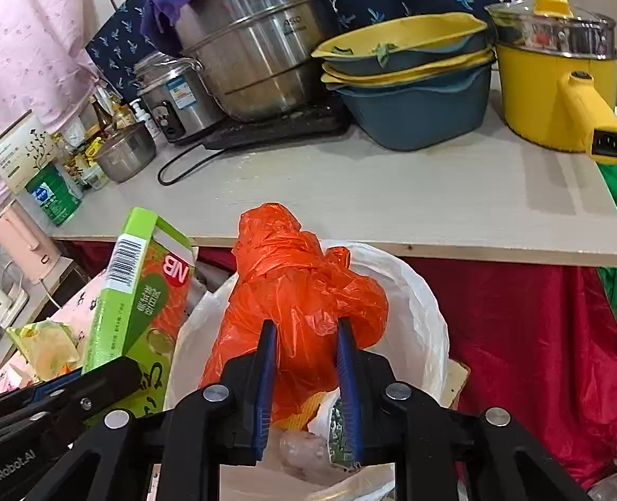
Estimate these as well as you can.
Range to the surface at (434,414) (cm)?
7.0
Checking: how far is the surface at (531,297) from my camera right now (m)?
0.357
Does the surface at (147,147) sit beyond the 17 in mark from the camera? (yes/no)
Yes.
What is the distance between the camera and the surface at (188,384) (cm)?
29.0
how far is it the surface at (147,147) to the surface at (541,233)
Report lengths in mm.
906
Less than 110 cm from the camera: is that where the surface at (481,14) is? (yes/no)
Yes.
